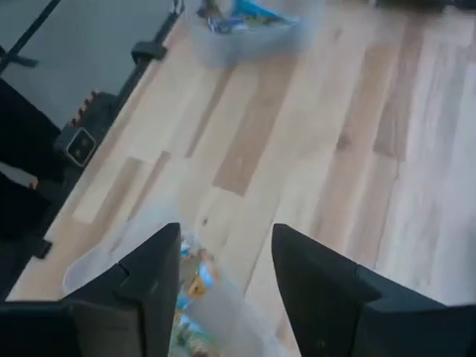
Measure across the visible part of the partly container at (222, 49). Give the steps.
Real span: about 19.8 cm
Opposite edges: (190, 33), (313, 33)
Span in the image = 313 - 190 = 123 px
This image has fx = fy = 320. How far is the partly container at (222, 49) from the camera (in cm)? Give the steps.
Depth = focal length * real span / span in the image = 320 * 19.8 / 123 = 51.5 cm
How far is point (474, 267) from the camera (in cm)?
34.0
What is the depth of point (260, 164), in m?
0.432
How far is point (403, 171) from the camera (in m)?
0.397
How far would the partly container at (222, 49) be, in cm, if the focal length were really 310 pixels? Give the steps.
Depth = focal length * real span / span in the image = 310 * 19.8 / 123 = 49.9 cm
